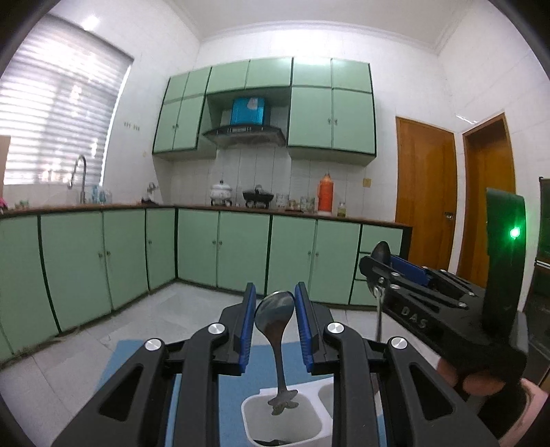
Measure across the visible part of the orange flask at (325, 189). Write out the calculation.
Real span ≈ 34.1 cm
Edges: (324, 215), (326, 174)
Span in pixels = √((326 − 324)² + (215 − 174)²) = 41 px
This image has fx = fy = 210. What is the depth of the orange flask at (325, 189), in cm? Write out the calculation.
Distance from the camera = focal length × real span / span in pixels = 210 × 34.1 / 41 = 174.7 cm
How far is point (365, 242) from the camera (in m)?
1.574
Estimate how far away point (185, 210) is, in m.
1.850
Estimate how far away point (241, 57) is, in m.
2.060
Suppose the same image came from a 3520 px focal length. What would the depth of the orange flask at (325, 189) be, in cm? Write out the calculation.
Distance from the camera = focal length × real span / span in pixels = 3520 × 34.1 / 41 = 2927.6 cm
